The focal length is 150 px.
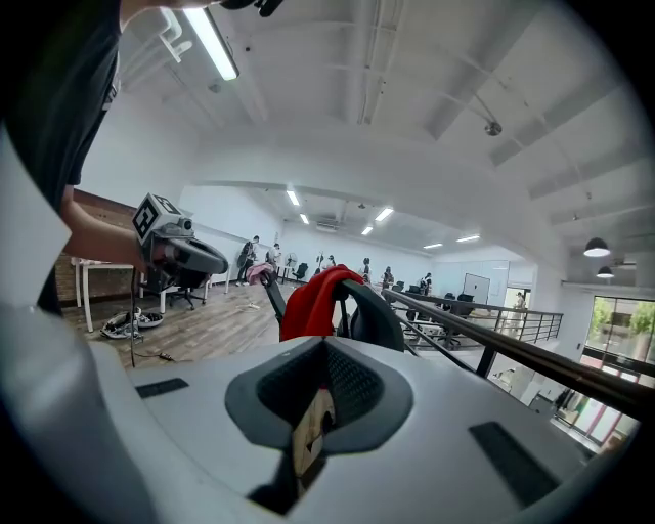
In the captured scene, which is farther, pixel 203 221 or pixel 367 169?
pixel 203 221

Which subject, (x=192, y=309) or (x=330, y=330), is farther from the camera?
(x=192, y=309)

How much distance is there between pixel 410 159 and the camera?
1.954 m

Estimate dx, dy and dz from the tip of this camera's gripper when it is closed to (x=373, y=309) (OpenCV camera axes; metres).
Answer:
(0.080, 0.022, 0.120)

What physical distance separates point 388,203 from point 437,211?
32.59 inches

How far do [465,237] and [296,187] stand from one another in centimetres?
567.5

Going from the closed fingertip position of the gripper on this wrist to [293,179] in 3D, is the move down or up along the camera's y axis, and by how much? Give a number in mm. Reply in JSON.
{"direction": "up", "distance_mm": 1168}

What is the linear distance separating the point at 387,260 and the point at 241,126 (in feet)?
19.017

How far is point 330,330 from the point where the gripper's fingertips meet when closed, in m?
0.165

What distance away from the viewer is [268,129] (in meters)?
2.008

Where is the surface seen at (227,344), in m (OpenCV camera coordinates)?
(-1.239, 1.065, 1.640)

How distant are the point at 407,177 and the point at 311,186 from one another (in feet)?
4.623

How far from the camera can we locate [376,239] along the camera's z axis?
5.760 metres

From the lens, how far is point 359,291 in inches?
9.39

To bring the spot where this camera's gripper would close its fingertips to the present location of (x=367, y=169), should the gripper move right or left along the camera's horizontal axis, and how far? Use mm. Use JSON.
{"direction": "right", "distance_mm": 604}

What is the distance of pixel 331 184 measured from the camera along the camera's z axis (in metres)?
1.948

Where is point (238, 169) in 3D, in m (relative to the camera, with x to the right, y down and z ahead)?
(-1.334, -1.413, 2.015)

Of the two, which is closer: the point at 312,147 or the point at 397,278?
the point at 312,147

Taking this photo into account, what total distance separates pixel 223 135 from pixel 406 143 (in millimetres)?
3148

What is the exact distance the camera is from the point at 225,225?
11.552ft

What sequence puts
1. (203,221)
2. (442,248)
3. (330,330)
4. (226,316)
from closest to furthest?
(330,330)
(226,316)
(203,221)
(442,248)

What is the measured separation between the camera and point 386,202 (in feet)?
6.367

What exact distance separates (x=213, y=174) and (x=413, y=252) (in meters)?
6.587

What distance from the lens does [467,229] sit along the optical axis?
78.84 inches

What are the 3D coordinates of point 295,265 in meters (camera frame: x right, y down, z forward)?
(-1.131, 0.186, 5.757)

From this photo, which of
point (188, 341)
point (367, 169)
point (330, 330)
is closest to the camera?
point (330, 330)

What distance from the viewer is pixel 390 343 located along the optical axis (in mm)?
202
